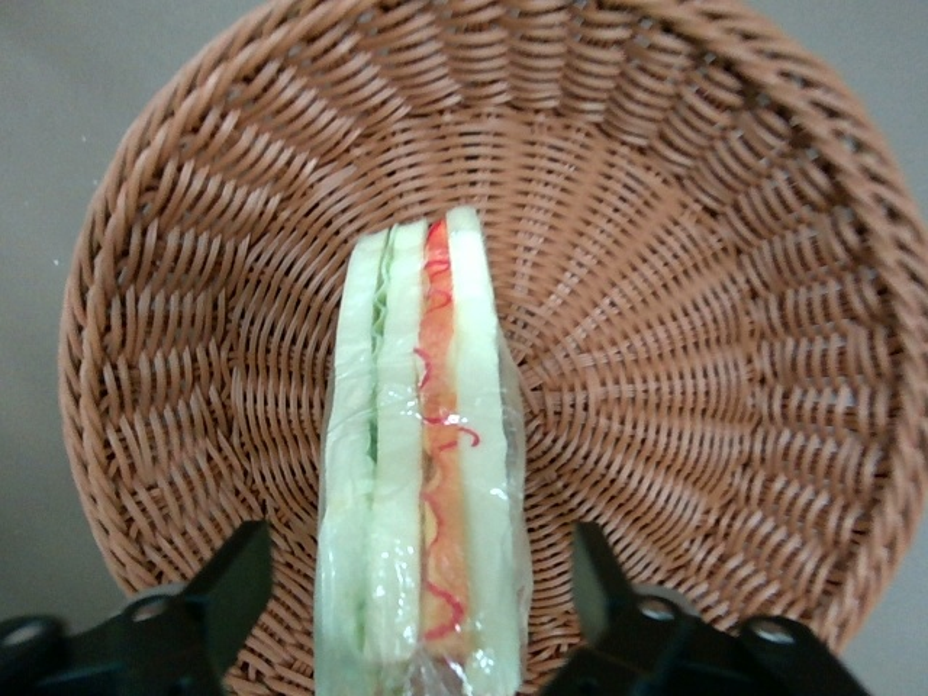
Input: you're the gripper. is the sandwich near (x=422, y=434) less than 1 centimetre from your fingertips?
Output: Nope
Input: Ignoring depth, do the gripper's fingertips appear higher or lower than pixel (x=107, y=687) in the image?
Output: Higher
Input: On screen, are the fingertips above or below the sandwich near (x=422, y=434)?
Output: Below
